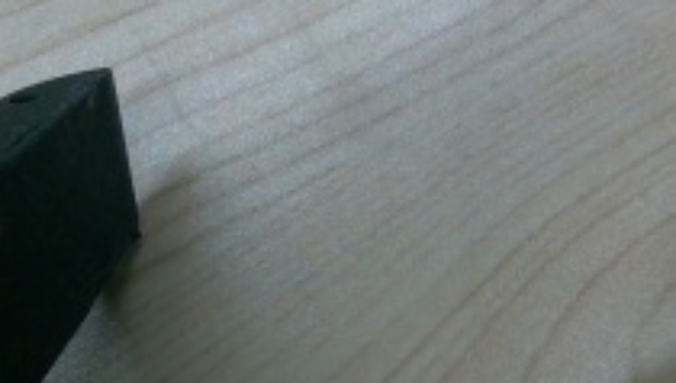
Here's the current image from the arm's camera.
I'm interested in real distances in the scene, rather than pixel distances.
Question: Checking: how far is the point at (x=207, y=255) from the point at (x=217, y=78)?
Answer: About 0.026 m.

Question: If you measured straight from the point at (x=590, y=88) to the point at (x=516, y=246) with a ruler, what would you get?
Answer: About 0.027 m.

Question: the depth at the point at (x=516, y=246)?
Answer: About 0.095 m.

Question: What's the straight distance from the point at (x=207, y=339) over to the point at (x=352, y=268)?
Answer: About 0.021 m.

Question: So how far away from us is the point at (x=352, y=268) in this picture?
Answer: About 0.097 m.

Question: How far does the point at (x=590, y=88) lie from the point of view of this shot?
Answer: About 0.100 m.

